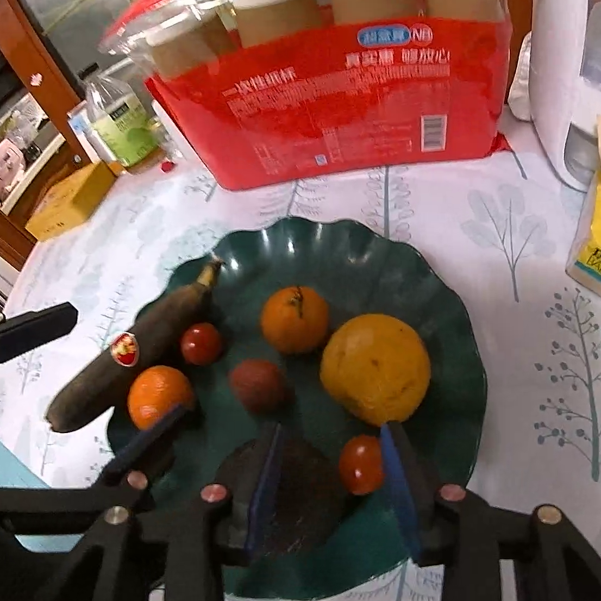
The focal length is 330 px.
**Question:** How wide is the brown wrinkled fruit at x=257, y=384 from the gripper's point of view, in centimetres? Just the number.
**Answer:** 2.7

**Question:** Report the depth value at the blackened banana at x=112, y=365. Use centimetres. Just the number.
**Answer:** 17.8

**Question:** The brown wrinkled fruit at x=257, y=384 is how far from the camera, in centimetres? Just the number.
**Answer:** 15.8

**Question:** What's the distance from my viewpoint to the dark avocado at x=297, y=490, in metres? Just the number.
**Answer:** 0.123

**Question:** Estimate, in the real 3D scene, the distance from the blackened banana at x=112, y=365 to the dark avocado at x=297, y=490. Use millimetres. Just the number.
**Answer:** 144

